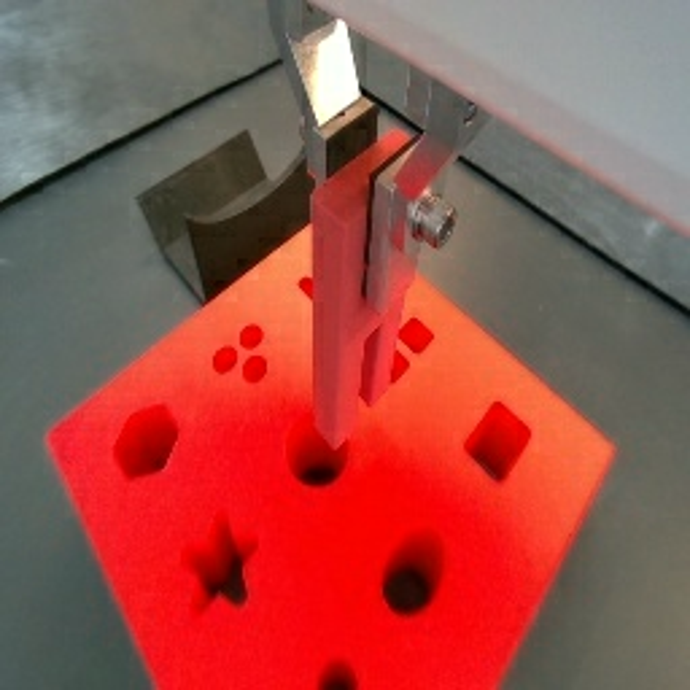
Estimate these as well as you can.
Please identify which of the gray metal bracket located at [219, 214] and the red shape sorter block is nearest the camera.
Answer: The red shape sorter block.
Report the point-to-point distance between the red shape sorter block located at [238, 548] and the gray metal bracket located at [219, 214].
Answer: 26.2 centimetres.
